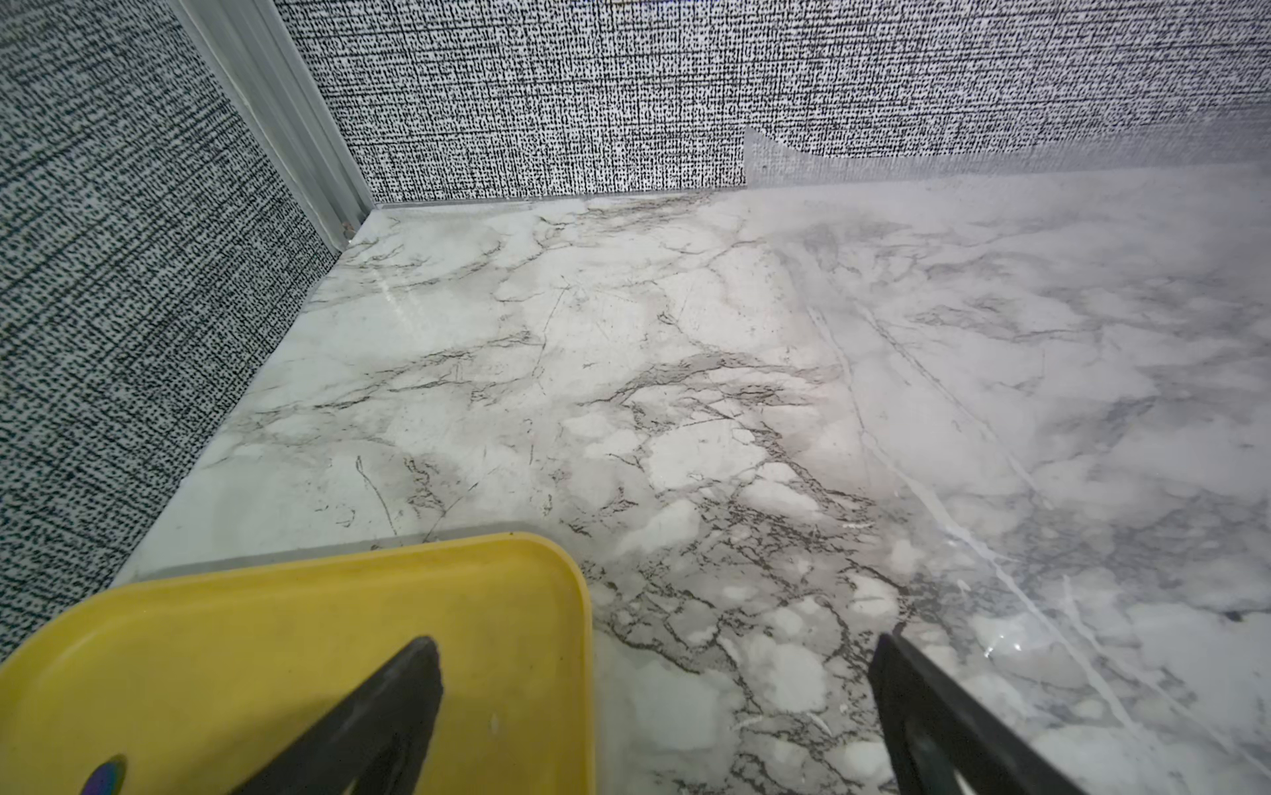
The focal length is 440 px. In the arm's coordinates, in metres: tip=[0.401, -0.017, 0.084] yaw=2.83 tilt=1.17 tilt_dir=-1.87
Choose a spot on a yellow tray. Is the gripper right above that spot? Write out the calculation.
Yellow tray: at (309, 654)
Where the gripper would land: (658, 711)
Offset right in the picture ~ -0.132 m
Offset up in the picture ~ 0.017 m
Picture right, in the arm's axes = (cos(yaw), sin(yaw)) = (cos(2.83), sin(2.83)) = (-0.952, 0.307)
Picture up, in the arm's axes = (-sin(yaw), cos(yaw)) = (-0.307, -0.952)
Move = offset right * picture right + offset up * picture up = -0.132 * (-0.952, 0.307) + 0.017 * (-0.307, -0.952) = (0.120, -0.057) m
Goal = tip + move = (0.401, -0.017) + (0.120, -0.057) = (0.521, -0.074) m
Distance to move = sqrt(0.120**2 + (-0.057)**2) = 0.133 m
Lined up (within 0.02 m)? 0.133 >= 0.02, so no
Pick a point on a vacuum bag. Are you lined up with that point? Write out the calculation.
Vacuum bag: at (1067, 425)
Where the gripper would land: (658, 711)
Offset right in the picture ~ 0.196 m
Offset up in the picture ~ 0.106 m
Picture right, in the arm's axes = (cos(yaw), sin(yaw)) = (cos(2.83), sin(2.83)) = (-0.952, 0.307)
Picture up, in the arm's axes = (-sin(yaw), cos(yaw)) = (-0.307, -0.952)
Move = offset right * picture right + offset up * picture up = 0.196 * (-0.952, 0.307) + 0.106 * (-0.307, -0.952) = (-0.219, -0.041) m
Goal = tip + move = (0.401, -0.017) + (-0.219, -0.041) = (0.182, -0.058) m
Distance to move = sqrt((-0.219)**2 + (-0.041)**2) = 0.223 m
Lined up (within 0.02 m)? 0.223 >= 0.02, so no
